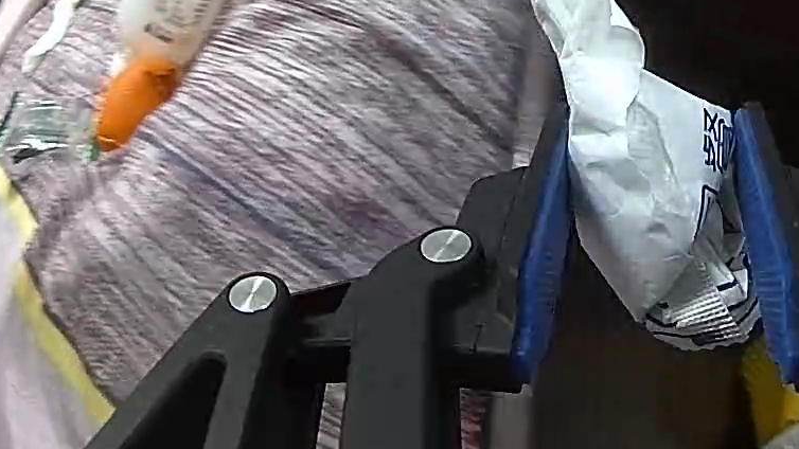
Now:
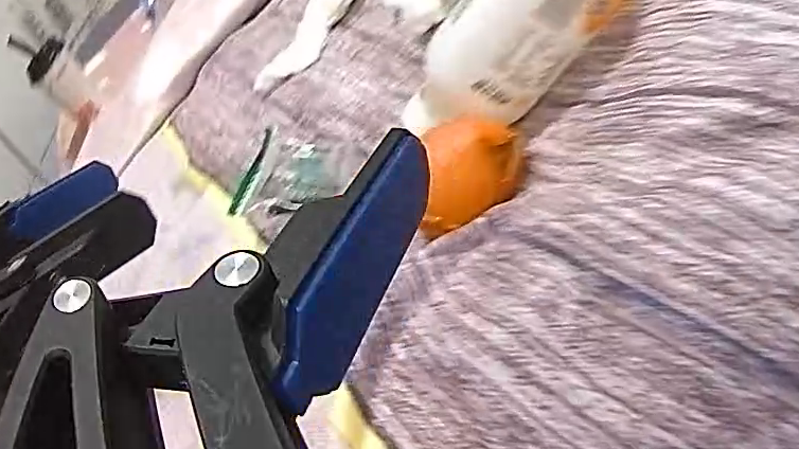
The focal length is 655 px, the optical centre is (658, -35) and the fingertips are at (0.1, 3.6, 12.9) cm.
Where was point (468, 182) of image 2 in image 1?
[133, 106]
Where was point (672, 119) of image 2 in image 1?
[232, 24]
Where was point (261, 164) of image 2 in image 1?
[8, 121]
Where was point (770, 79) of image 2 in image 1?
out of view
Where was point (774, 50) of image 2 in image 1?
out of view
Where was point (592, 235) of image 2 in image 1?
[166, 120]
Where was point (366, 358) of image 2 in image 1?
[39, 240]
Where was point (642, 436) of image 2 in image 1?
[163, 268]
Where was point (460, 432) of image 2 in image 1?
[76, 279]
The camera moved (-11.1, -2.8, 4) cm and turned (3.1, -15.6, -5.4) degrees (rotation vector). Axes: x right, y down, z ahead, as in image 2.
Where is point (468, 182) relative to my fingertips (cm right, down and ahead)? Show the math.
Same point in image 1: (133, 106)
Lens distortion: too large to triangulate
Depth ≈ 26.0 cm
Right of the camera ≈ -8.1 cm
Down from the camera ≈ 9.3 cm
From the fingertips = (right, down, depth) - fingertips = (-8.1, 9.3, 26.0) - (0.1, 3.6, 12.9) = (-8.2, 5.7, 13.1) cm
Between the fingers? no
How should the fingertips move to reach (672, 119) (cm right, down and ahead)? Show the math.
Same point in image 1: (232, 24)
Lens distortion: too large to triangulate
Depth ≈ 21.7 cm
Right of the camera = (x - centre x) × depth / focal length = (672 - 658) × 21.7 / 655 = 0.5 cm
Down from the camera = (y - centre y) × depth / focal length = (119 - (-35)) × 21.7 / 655 = 5.1 cm
From the fingertips = (right, down, depth) - fingertips = (0.5, 5.1, 21.7) - (0.1, 3.6, 12.9) = (0.4, 1.5, 8.8) cm
Between the fingers? no
